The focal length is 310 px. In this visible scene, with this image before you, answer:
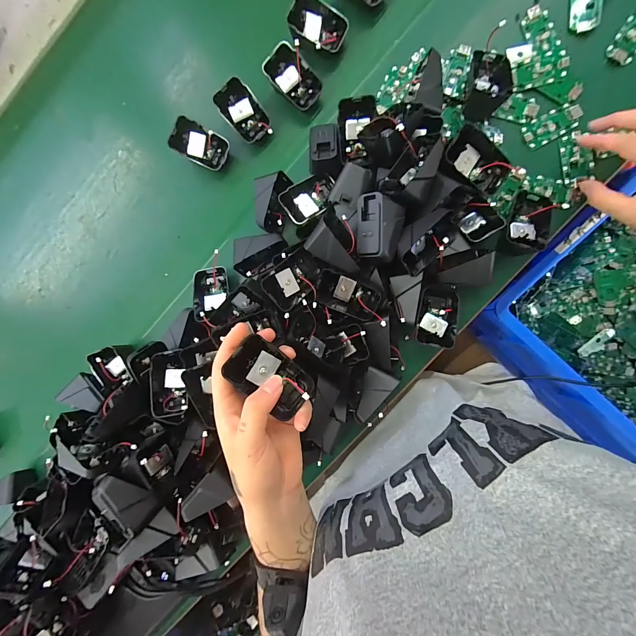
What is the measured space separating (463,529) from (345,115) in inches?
15.94

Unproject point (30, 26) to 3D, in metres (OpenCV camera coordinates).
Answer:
(-0.429, -0.436, 0.458)

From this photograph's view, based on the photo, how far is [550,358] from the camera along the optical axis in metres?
0.458

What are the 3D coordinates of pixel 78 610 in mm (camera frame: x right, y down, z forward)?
(-291, 356, 374)

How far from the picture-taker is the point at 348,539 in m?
0.235

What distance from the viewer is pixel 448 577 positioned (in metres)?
0.178

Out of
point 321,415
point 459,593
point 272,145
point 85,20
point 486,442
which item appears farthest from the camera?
point 85,20

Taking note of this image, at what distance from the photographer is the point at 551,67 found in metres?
0.350

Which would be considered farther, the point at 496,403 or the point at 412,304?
the point at 496,403

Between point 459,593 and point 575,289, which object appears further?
point 575,289

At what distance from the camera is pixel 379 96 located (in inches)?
14.90

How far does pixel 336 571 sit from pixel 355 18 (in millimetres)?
600

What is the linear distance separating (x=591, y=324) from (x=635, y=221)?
29.7 cm

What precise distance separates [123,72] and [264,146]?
0.970ft

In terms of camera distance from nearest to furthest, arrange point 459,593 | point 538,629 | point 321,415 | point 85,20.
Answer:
point 538,629, point 459,593, point 321,415, point 85,20

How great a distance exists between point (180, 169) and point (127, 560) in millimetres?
473

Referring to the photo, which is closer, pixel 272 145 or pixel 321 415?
pixel 321 415

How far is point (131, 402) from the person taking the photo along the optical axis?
1.177 ft

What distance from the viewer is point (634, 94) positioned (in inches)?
13.95

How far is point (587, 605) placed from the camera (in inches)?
5.32

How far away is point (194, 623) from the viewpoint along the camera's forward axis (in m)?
0.726

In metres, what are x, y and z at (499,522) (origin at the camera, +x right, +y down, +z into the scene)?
(0.108, 0.121, 0.182)

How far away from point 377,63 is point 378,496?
1.597 feet
